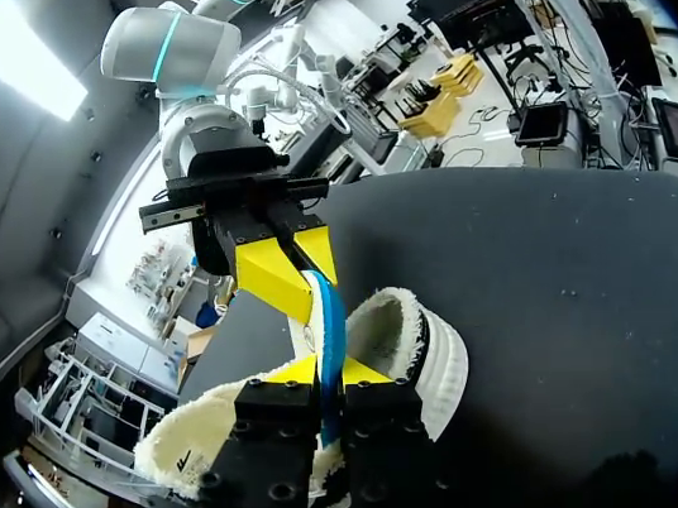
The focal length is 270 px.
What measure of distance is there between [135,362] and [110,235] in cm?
229.3

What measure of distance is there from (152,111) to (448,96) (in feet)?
14.265

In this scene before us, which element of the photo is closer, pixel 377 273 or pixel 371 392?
pixel 371 392

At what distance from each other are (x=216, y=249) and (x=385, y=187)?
230 millimetres

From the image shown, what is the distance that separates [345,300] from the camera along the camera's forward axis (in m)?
0.259

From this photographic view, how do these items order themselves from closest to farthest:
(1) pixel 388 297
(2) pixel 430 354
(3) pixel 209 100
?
(2) pixel 430 354, (1) pixel 388 297, (3) pixel 209 100

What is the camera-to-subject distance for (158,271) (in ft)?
13.252

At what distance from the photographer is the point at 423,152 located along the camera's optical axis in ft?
5.748

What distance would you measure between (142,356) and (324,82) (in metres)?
4.204

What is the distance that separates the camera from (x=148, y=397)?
2.517 metres

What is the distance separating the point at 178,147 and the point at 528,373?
30.2 cm

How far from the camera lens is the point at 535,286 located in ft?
0.400

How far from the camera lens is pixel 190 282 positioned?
4031mm

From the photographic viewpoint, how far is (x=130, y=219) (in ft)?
11.878

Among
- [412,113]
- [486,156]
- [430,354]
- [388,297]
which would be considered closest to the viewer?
[430,354]

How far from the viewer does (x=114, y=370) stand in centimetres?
242.1

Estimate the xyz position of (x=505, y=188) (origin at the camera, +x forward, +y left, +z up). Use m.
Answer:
(0.178, -0.132, 0.052)

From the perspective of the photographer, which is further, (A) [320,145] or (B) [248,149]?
(A) [320,145]

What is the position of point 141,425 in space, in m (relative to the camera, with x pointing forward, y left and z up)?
(2.032, 2.354, -2.048)

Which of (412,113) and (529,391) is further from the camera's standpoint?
(412,113)

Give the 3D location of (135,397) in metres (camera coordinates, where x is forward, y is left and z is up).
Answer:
(2.263, 2.535, -1.796)

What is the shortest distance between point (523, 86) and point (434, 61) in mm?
2645

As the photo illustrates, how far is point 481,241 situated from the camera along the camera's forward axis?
17.3cm
